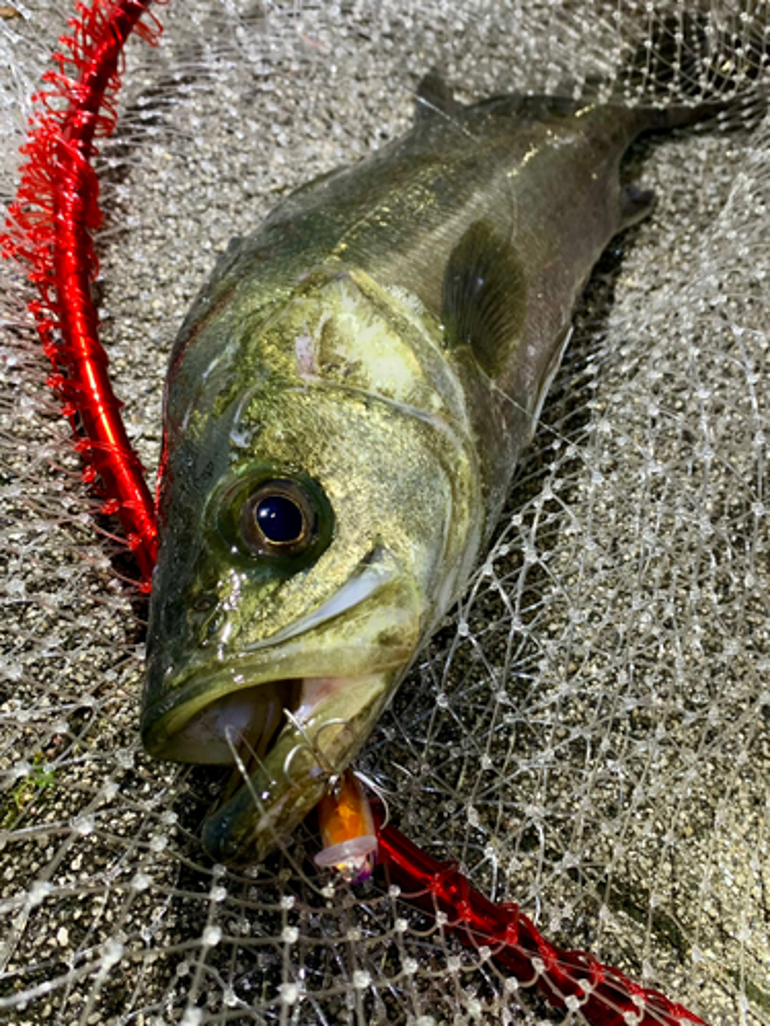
> how far away is the fishing lure in mouth at <348, 832> from the camera in this shot
About 29 centimetres.
> Depth-wise, the spot at <44, 493> or the fish at <364, 431>: which comes first?
The fish at <364, 431>.
> From the camera, how far is the spot at <565, 134>?
About 43 centimetres.
> Range to the spot at <557, 171>?
About 42 centimetres.
> What depth does the camera see the spot at <510, 649> at?
About 36 centimetres.
> Please estimate how far the spot at <565, 134> lies from the fish at <364, 431>.
About 19 centimetres.
> Please determine how far apart the fishing lure in mouth at <348, 832> and the spot at <44, 493> are.
About 15 centimetres.
